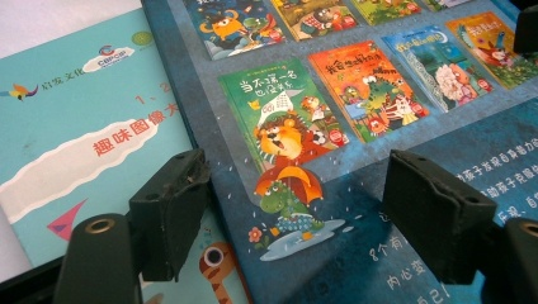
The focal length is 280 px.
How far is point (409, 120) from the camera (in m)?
0.12
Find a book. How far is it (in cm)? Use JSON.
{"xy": [451, 80], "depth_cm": 14.0}
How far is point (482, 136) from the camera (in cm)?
11.6
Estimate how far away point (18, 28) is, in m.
0.16
